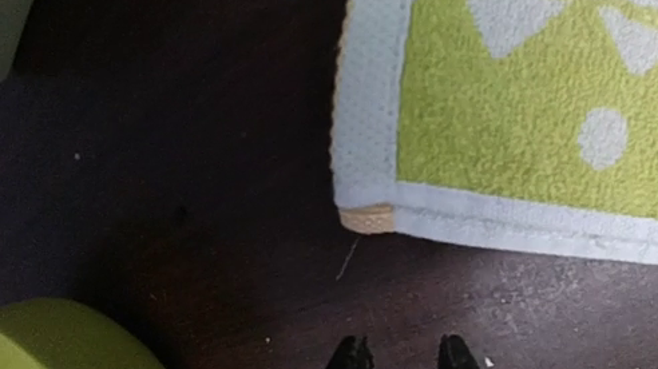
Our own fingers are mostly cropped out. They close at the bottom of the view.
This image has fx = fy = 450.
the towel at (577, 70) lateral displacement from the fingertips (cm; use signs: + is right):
4.4
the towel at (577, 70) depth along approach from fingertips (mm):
39
